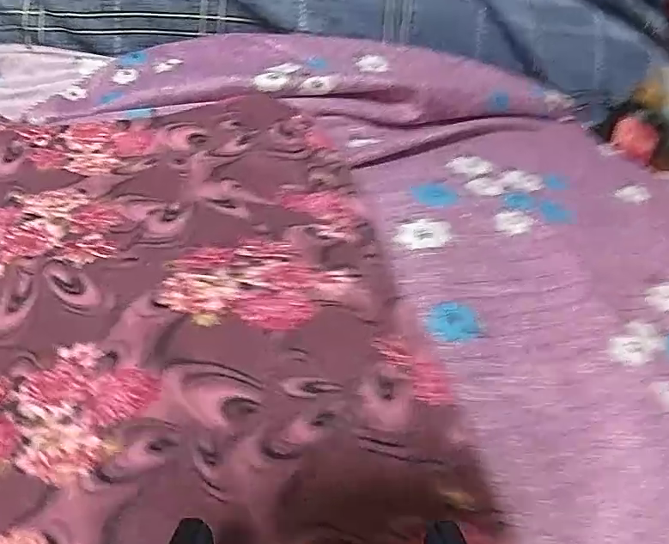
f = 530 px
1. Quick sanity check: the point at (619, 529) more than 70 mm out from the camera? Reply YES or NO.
YES
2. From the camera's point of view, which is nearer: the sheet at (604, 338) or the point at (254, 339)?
The point at (254, 339) is closer.
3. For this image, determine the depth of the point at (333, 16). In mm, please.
Roughly 405 mm.
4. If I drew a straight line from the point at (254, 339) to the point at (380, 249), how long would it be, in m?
Looks like 0.086 m.
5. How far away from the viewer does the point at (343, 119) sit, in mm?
I'd estimate 333 mm.
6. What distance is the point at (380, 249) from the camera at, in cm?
Depth: 23.6 cm.
